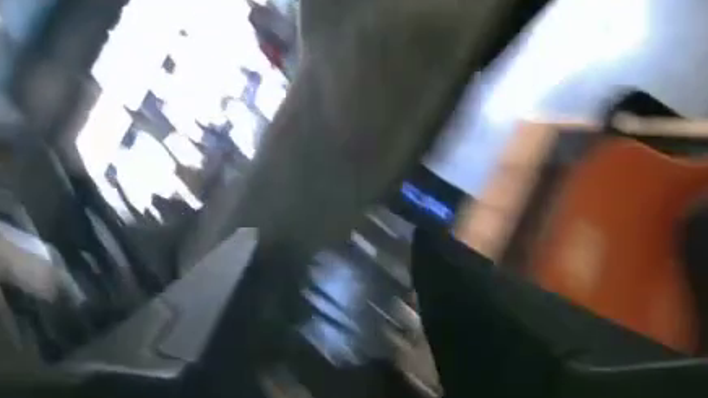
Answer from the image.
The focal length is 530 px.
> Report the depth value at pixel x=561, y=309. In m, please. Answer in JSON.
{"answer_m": 0.075}
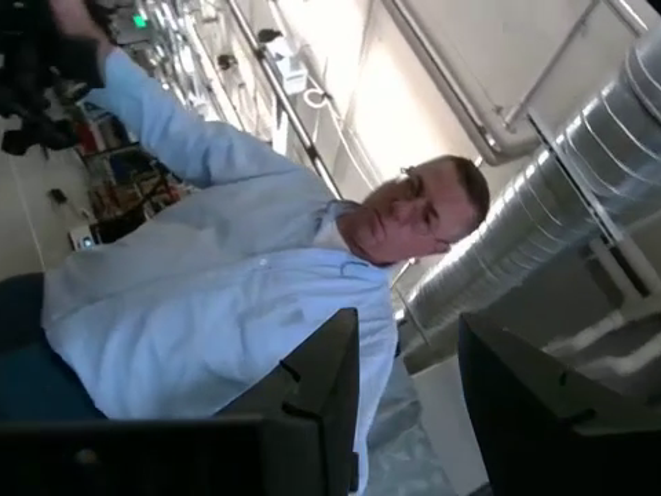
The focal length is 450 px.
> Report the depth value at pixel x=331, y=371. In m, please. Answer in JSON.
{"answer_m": 0.073}
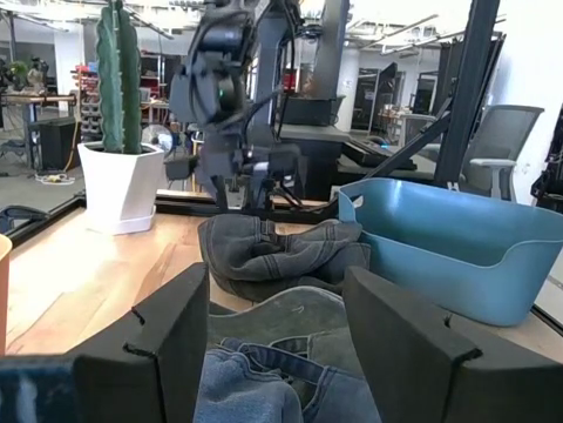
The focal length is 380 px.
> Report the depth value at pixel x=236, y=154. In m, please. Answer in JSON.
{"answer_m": 0.492}
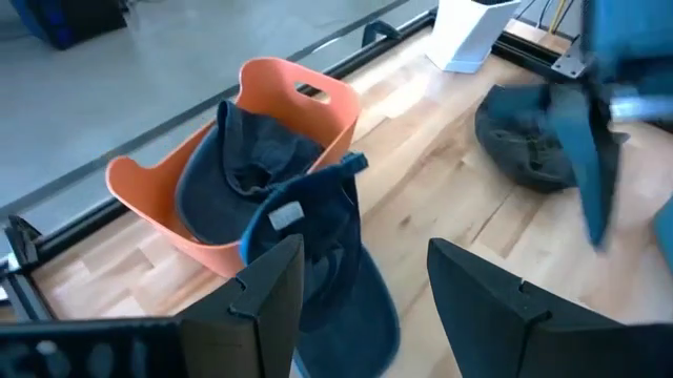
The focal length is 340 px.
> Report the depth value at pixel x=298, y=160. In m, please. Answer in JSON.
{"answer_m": 0.491}
